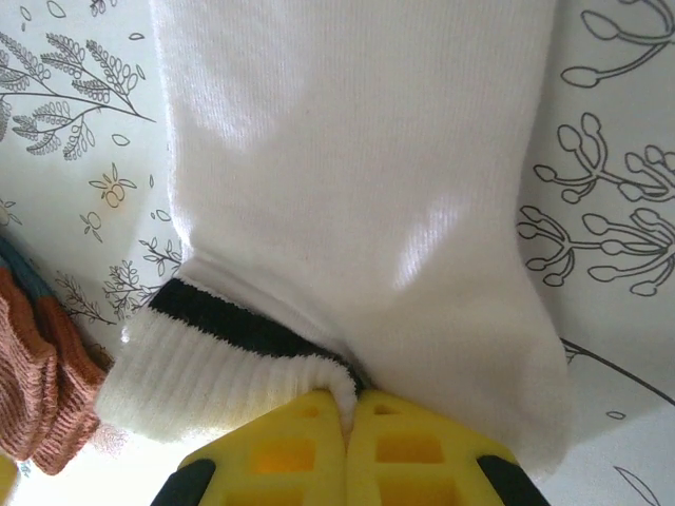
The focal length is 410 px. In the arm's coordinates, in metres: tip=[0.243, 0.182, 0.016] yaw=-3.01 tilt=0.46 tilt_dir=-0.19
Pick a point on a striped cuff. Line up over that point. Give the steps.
Striped cuff: pixel (205, 366)
Going straight down, the gripper lands at: (363, 384)
Gap right in the image ≈ -0.025 m
Gap up in the image ≈ 0.014 m
Image right, in the arm's axes = (cos(yaw), sin(yaw)) = (cos(-3.01), sin(-3.01)) = (-0.991, -0.131)
Image up, in the arm's axes = (-sin(yaw), cos(yaw)) = (0.131, -0.991)
Move = gap right × image right + gap up × image up = -0.025 × (-0.991, -0.131) + 0.014 × (0.131, -0.991) = (0.027, -0.011) m
Target = tip + move = (0.243, 0.182) + (0.027, -0.011) = (0.270, 0.171) m
Distance to move = √(0.027² + (-0.011)²) = 0.029 m
Lined up before moving (within 0.02 m)? 0.029 ≥ 0.02, so no
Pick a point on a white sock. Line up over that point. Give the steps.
White sock: pixel (350, 134)
Going straight down, the gripper lands at: (363, 384)
Gap right in the image ≈ -0.001 m
Gap up in the image ≈ 0.061 m
Image right, in the arm's axes = (cos(yaw), sin(yaw)) = (cos(-3.01), sin(-3.01)) = (-0.991, -0.131)
Image up, in the arm's axes = (-sin(yaw), cos(yaw)) = (0.131, -0.991)
Move = gap right × image right + gap up × image up = -0.001 × (-0.991, -0.131) + 0.061 × (0.131, -0.991) = (0.009, -0.060) m
Target = tip + move = (0.243, 0.182) + (0.009, -0.060) = (0.252, 0.122) m
Distance to move = √(0.009² + (-0.060)²) = 0.061 m
Lined up before moving (within 0.02 m)? 0.061 ≥ 0.02, so no
